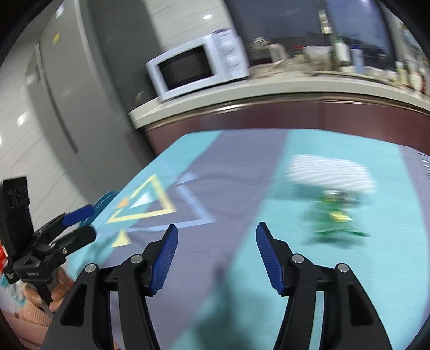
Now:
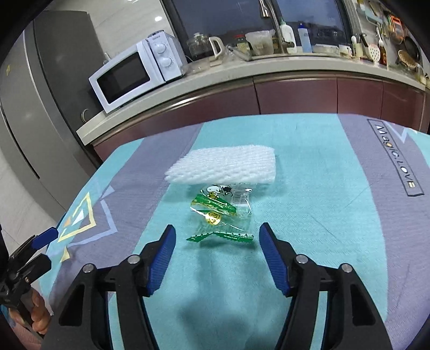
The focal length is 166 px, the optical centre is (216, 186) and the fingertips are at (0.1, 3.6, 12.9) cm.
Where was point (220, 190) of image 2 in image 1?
[337, 194]
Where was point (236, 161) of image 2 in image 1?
[346, 172]
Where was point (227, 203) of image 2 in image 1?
[337, 207]
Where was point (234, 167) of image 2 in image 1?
[347, 177]
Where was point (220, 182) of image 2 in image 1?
[334, 188]
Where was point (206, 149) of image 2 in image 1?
[311, 156]
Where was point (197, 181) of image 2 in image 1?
[316, 184]
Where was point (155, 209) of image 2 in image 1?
[261, 204]
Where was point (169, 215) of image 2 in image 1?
[281, 211]
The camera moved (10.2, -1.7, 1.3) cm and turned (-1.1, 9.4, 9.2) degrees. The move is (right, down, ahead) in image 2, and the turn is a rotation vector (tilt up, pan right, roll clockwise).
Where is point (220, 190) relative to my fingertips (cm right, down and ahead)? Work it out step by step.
Match in image 1: (337, 194)
Lens distortion: too large to triangulate
Depth ≈ 15.5 cm
Right of the camera = (x - centre x) * depth / focal length = (220 - 216) * 15.5 / 166 = 0.4 cm
Down from the camera = (y - centre y) * depth / focal length = (190 - 186) * 15.5 / 166 = 0.4 cm
From the fingertips = (right, down, depth) - fingertips = (0.4, 0.4, 15.5) - (0.1, 3.6, 12.9) = (0.3, -3.2, 2.6) cm
Would closing now pinch that exact spot? no
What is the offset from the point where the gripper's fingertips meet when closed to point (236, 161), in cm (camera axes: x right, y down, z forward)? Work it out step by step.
Match in image 1: (346, 172)
Lens distortion: too large to triangulate
Depth ≈ 16.6 cm
Right of the camera = (x - centre x) * depth / focal length = (236 - 216) * 16.6 / 166 = 2.0 cm
Down from the camera = (y - centre y) * depth / focal length = (161 - 186) * 16.6 / 166 = -2.5 cm
From the fingertips = (right, down, depth) - fingertips = (2.0, -2.5, 16.6) - (0.1, 3.6, 12.9) = (1.9, -6.1, 3.7) cm
Would closing now pinch that exact spot? no
